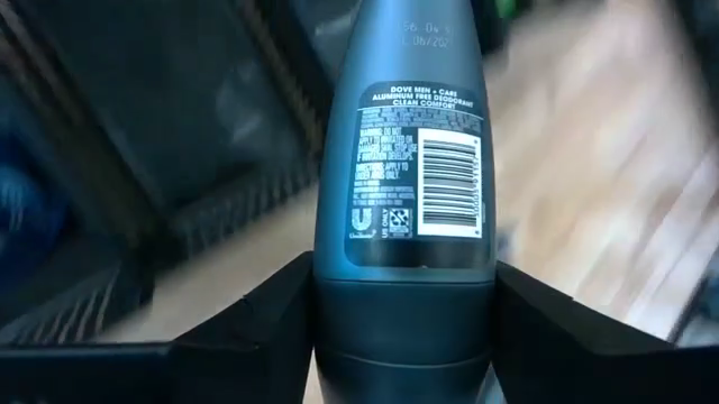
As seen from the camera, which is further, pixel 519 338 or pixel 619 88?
pixel 619 88

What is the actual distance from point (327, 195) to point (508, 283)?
0.05 meters

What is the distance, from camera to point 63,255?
17.1 centimetres

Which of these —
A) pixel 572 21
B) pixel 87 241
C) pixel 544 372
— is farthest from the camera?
pixel 572 21

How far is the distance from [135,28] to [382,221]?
0.663 feet

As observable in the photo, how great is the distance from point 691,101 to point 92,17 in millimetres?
564

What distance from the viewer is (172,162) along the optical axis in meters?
0.20

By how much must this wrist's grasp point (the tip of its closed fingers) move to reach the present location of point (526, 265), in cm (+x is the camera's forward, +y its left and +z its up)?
(18.4, -12.2, -2.9)

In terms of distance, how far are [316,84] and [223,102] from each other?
6.0 cm

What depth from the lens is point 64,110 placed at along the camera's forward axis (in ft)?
0.57

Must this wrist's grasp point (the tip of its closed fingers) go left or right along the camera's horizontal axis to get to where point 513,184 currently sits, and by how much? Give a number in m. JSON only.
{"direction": "right", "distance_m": 0.112}

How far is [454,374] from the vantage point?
7.7cm

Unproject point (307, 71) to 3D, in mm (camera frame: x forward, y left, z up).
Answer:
(235, 36, 87)

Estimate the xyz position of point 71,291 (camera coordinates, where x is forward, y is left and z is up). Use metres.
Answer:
(0.173, 0.140, -0.041)

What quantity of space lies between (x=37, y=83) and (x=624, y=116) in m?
0.45

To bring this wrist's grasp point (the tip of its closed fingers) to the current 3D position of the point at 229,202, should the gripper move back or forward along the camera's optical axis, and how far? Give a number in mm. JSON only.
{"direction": "forward", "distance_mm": 99}

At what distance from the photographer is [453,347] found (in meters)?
0.08

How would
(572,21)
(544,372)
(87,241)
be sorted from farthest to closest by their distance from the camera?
(572,21)
(87,241)
(544,372)

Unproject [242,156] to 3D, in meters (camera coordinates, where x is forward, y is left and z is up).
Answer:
(0.215, 0.071, 0.029)

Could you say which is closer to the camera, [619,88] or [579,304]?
[579,304]

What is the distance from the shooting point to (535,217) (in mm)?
300

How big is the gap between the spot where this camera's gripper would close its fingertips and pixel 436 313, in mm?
35

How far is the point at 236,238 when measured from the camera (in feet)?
0.68

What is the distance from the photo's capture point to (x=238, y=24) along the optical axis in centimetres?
21.8

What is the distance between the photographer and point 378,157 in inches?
3.16

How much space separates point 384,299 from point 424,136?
3.6 cm

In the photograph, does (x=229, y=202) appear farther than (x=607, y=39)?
No
